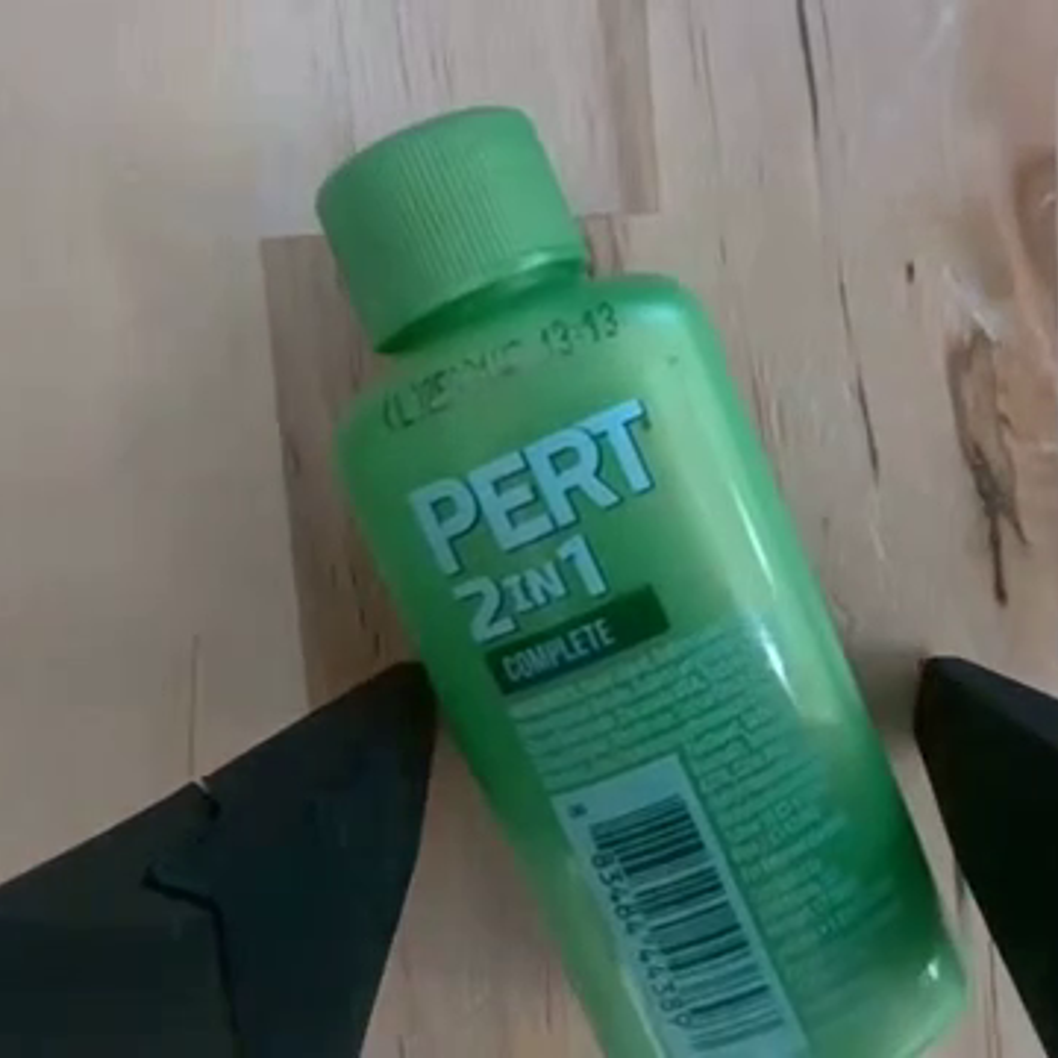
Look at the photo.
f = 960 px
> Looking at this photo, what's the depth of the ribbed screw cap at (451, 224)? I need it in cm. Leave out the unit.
8.2
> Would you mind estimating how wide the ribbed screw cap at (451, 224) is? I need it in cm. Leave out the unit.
1.5
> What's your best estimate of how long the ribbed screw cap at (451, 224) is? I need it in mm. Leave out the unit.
21
